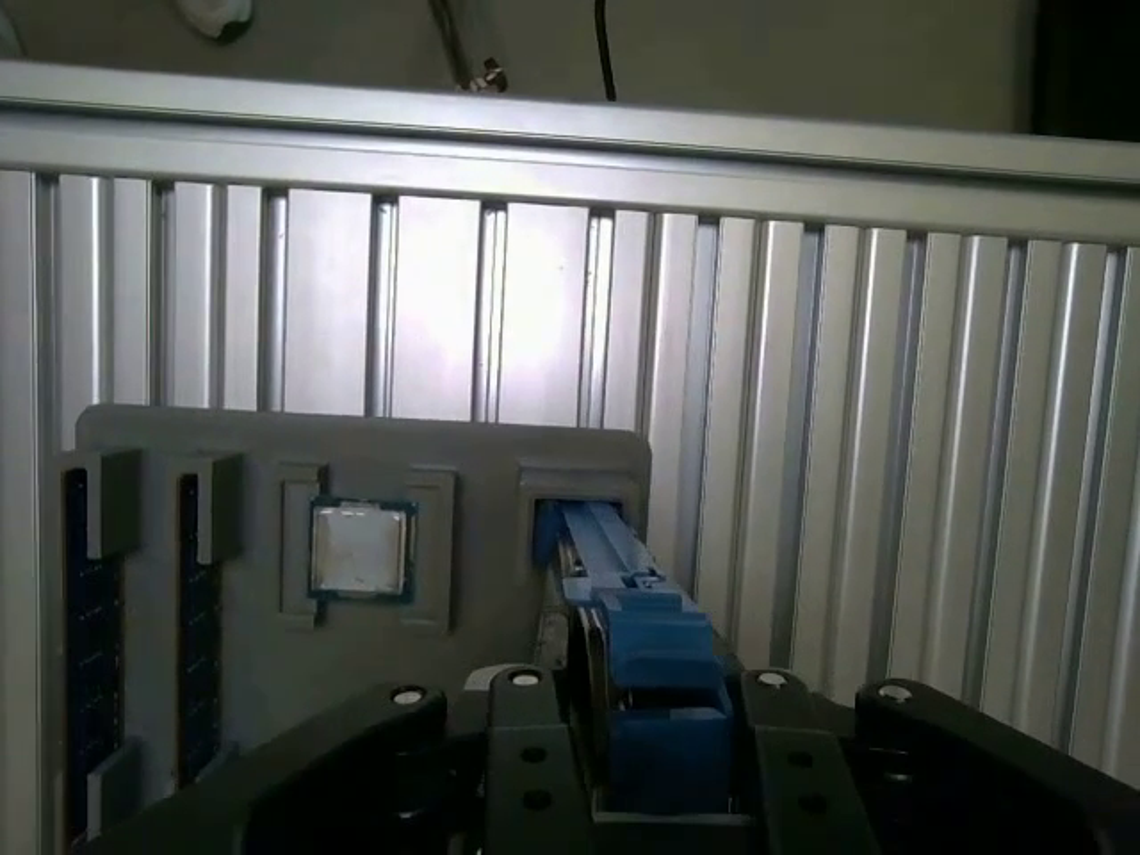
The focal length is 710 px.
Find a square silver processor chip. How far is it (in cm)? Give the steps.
Location: (358, 535)
Edge pixels: (357, 597), (361, 503)
Span in pixels = √((361 - 357)² + (597 - 503)²) = 94 px
Real span ≈ 3.4 cm
Depth = focal length · real span / span in pixels = 710 · 3.4 / 94 = 25.7 cm
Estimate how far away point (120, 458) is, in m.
0.234
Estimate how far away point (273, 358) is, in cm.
25.5
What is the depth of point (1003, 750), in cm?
9.2
